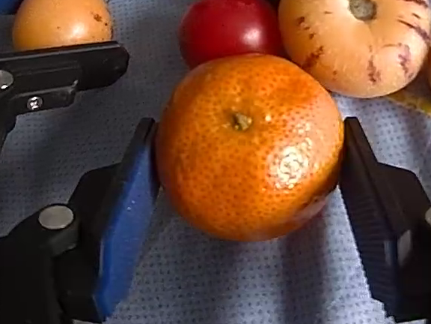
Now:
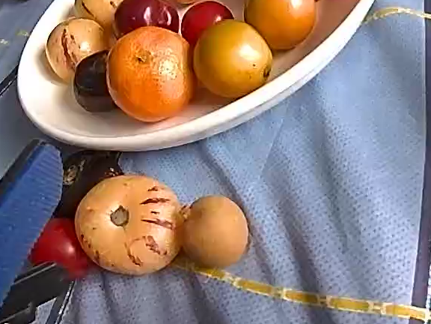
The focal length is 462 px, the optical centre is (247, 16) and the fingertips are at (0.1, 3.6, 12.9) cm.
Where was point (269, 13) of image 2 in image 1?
out of view
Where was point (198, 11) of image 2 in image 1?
out of view
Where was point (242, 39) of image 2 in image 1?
out of view
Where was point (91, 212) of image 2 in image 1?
out of view
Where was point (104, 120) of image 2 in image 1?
out of view
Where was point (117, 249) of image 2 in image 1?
[355, 51]
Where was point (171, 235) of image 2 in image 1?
[426, 52]
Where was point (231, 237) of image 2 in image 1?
out of view
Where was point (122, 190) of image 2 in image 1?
out of view
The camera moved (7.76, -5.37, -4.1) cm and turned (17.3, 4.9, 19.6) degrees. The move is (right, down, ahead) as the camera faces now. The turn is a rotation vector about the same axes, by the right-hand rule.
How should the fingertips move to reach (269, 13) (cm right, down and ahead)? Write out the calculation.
Same point in image 1: out of view, so can't triangulate
Depth ≈ 22.8 cm
Right of the camera = (x - centre x) * depth / focal length = (269 - 247) * 22.8 / 462 = 1.1 cm
Down from the camera = (y - centre y) * depth / focal length = (13 - 16) * 22.8 / 462 = -0.1 cm
Offset = (right, down, depth) - fingertips = (1.1, -0.1, 22.8) - (0.1, 3.6, 12.9) = (1.0, -3.7, 9.9) cm
Between the fingers? no
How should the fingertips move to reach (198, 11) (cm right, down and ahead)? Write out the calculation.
Same point in image 1: out of view, so can't triangulate
Depth ≈ 25.6 cm
Right of the camera = (x - centre x) * depth / focal length = (198 - 247) * 25.6 / 462 = -2.7 cm
Down from the camera = (y - centre y) * depth / focal length = (11 - 16) * 25.6 / 462 = -0.3 cm
Offset = (right, down, depth) - fingertips = (-2.7, -0.3, 25.6) - (0.1, 3.6, 12.9) = (-2.8, -3.9, 12.7) cm
Between the fingers? no
